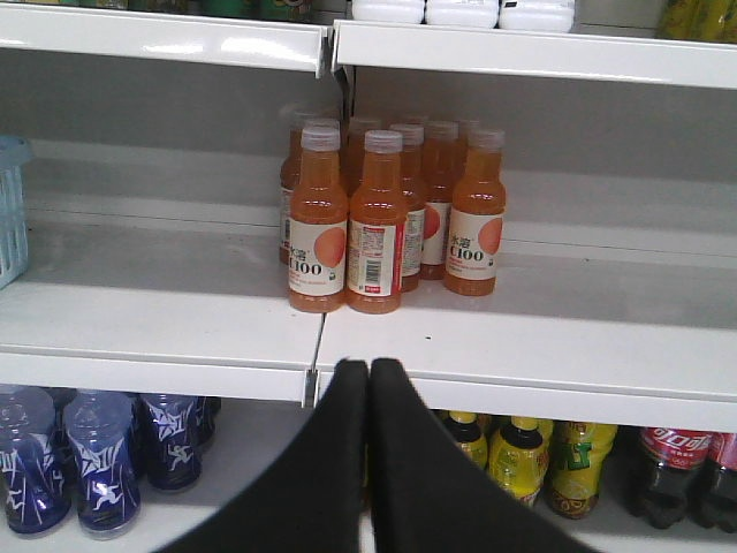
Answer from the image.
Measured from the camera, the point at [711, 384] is 54.8cm away.
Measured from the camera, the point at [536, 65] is 41.4cm away.
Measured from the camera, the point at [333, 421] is 9.0cm away.
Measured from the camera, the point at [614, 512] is 77.7cm away.
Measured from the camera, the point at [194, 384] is 53.2cm away.
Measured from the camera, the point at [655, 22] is 72.1cm away.
